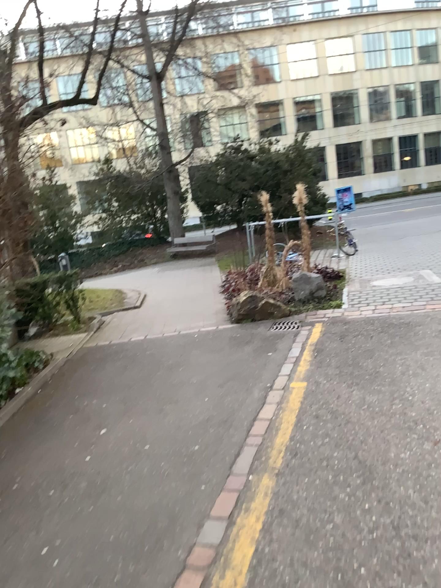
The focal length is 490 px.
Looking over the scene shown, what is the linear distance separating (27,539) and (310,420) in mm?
1910

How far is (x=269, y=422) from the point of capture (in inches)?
138

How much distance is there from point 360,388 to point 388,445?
976 mm

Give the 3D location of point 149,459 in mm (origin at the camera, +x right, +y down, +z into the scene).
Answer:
(-457, 1120, 3174)

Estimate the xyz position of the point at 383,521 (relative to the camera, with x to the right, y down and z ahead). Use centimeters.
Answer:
(76, 108, 224)

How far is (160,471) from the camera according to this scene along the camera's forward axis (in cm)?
301

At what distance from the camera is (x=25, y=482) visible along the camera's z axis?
10.1ft

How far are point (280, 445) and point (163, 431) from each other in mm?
912

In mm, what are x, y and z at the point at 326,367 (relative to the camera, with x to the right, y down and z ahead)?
(978, 733, 4461)

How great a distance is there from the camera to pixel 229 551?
87.6 inches

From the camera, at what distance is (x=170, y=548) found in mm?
2293

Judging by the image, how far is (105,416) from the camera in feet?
13.2

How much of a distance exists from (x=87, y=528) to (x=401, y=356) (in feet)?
10.2

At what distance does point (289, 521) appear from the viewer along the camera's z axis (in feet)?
7.74

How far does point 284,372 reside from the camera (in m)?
4.51

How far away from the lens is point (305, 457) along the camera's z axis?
294 cm
